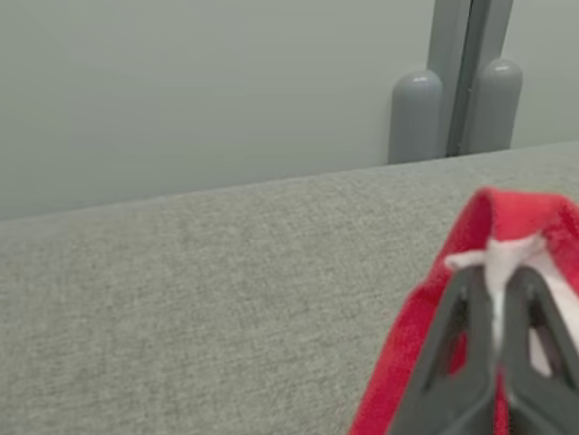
[request] Compute the norm of the vector from the surface at (397, 71) to the surface at (453, 102). (Unit: meters) Leave out the unit.
[reply] 0.065
[request] If you measured straight from the surface at (511, 131) to the surface at (316, 13) with a ruler, what would you get? (Unit: meters) Leave out the unit.
[reply] 0.213
[request] Please tell me the depth of the surface at (316, 13) as seen from the camera. (Unit: meters) Leave out the unit.
[reply] 0.479
[request] Say the depth of the surface at (397, 71). (Unit: meters) Leave out the unit.
[reply] 0.523
[request] the surface at (237, 4) or the surface at (453, 102) nearer to camera
[reply] surface at (237, 4)
[request] What's the distance from my viewpoint to the surface at (187, 52)? (Unit: meters) Leave out the unit.
[reply] 0.480
[request] For the log: distance between the surface at (237, 4) and the surface at (345, 134)? (Unit: meters) Leave out the unit.
[reply] 0.133
